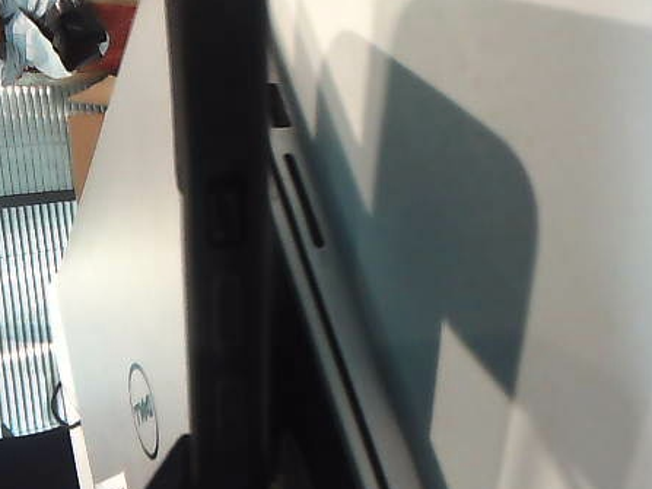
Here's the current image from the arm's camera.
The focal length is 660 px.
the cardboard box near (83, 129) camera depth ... 222 centimeters.
